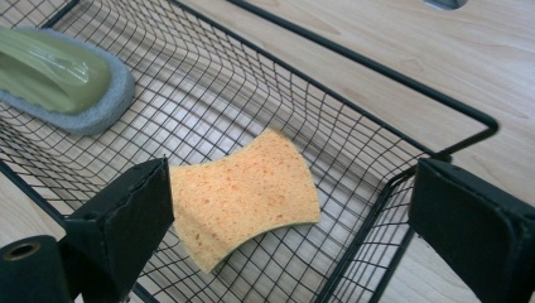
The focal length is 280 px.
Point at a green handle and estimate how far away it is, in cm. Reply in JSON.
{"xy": [54, 73], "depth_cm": 21.3}
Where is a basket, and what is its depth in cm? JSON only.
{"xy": [217, 91], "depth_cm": 25.1}
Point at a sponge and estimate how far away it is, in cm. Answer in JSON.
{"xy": [87, 123], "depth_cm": 22.4}
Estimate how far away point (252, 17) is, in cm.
27.9
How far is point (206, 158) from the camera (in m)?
0.230
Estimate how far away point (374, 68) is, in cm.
11.2
